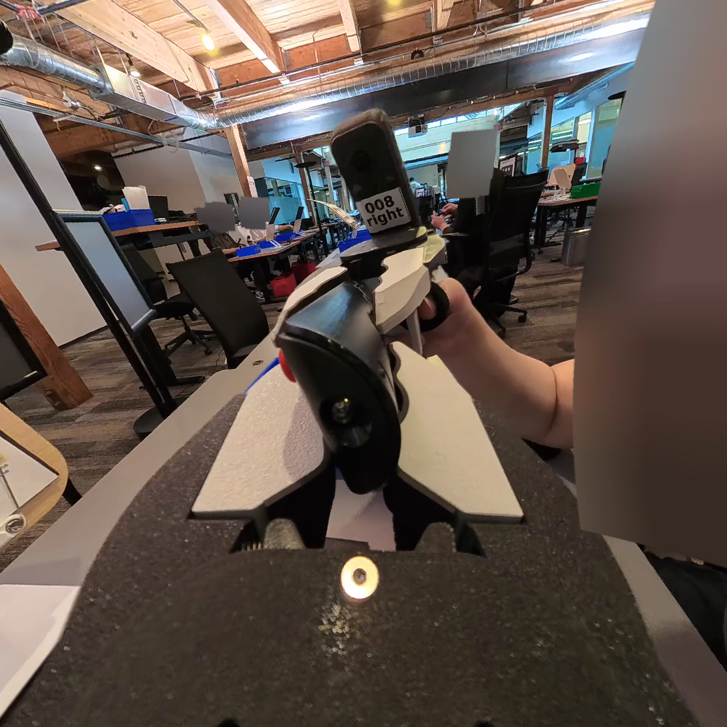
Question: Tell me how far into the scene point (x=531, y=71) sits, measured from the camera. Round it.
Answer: ~470 cm

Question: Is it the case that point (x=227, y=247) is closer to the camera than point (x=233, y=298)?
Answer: No

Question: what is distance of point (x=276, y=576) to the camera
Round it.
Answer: ~5 cm

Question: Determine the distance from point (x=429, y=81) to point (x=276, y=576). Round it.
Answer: ~676 cm

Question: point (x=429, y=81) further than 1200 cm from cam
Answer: No

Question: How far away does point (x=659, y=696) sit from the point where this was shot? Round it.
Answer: ~4 cm

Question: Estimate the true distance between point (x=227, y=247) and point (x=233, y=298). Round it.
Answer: ~329 cm

